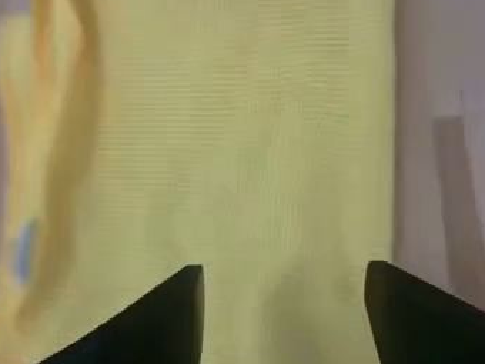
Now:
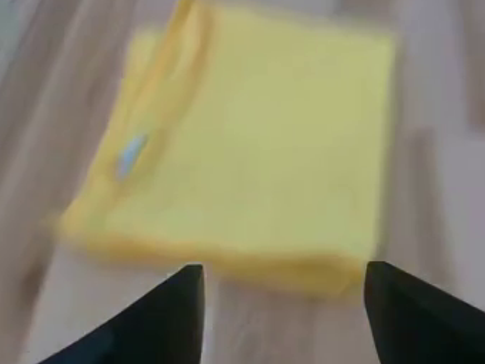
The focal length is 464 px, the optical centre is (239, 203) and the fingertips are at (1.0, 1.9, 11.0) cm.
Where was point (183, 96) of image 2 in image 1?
[77, 133]
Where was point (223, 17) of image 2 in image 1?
out of view
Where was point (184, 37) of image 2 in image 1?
[56, 27]
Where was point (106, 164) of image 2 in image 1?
[10, 260]
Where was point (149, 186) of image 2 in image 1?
[63, 297]
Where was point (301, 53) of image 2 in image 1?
[234, 12]
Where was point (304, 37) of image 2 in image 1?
out of view
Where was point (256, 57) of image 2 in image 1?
[167, 37]
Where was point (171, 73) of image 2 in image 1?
[53, 94]
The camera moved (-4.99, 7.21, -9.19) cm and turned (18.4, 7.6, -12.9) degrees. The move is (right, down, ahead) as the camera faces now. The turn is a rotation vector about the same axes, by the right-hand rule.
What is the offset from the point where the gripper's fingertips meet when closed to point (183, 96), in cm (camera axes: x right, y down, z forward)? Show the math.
In image 1: (77, 133)
Lens distortion: small
Without the rotation = (77, 133) rotated by (-18.4, -7.6, 12.9) degrees = (10, 239)
Disparity in x = 10 - 183 = -173 px
Pixels from centre = 10 - 239 = -229 px
Depth = (focal length * move right - pixels from centre * move ahead) / disparity = (464 * (-4.99) - (-229) * (-9.19)) / (-173) = (-2315.36 - 2104.51) / (-173) = -4419.87 / (-173) = 25.5 cm
Right of the camera = (x - centre x) * depth / focal length = (183 - 239) * 25.5 / 464 = -3.1 cm
Down from the camera = (y - centre y) * depth / focal length = (96 - 203) * 25.5 / 464 = -5.9 cm
From the fingertips = (right, down, depth) - fingertips = (-3.1, -5.9, 25.5) - (1.0, 1.9, 11.0) = (-4.1, -7.8, 14.5) cm
Would the fingertips close on that exact spot? no
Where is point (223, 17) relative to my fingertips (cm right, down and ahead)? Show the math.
In image 1: out of view, so can't triangulate
Depth ≈ 27.4 cm
Right of the camera = (x - centre x) * depth / focal length = (223 - 239) * 27.4 / 464 = -0.9 cm
Down from the camera = (y - centre y) * depth / focal length = (17 - 203) * 27.4 / 464 = -11.0 cm
From the fingertips = (right, down, depth) - fingertips = (-0.9, -11.0, 27.4) - (1.0, 1.9, 11.0) = (-1.9, -12.9, 16.4) cm
Would the fingertips close on that exact spot? no
